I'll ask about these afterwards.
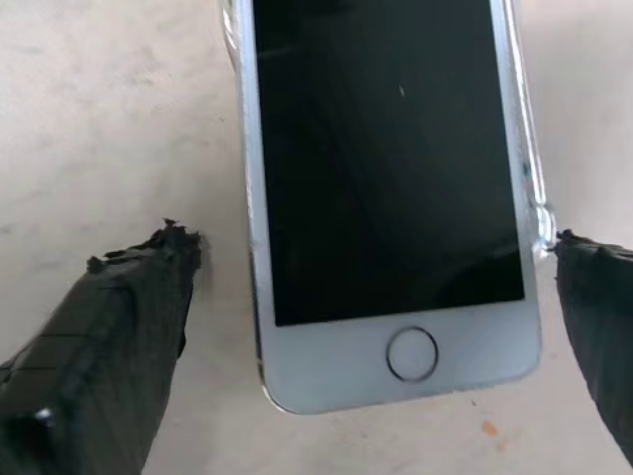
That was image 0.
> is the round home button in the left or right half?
Right
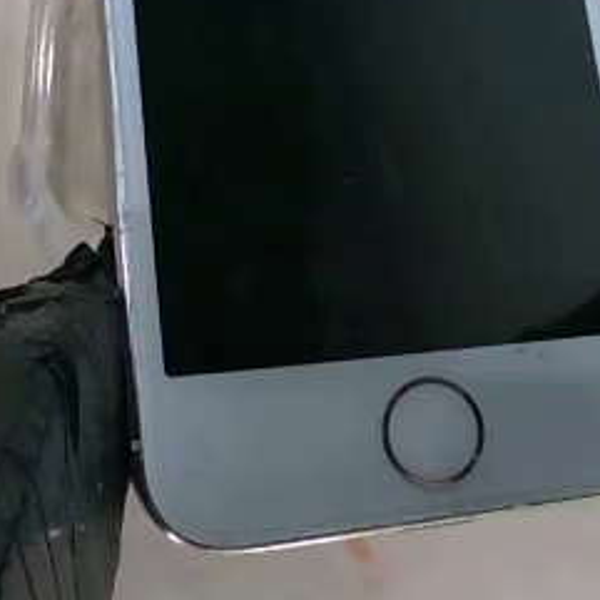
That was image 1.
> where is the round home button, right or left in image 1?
Right
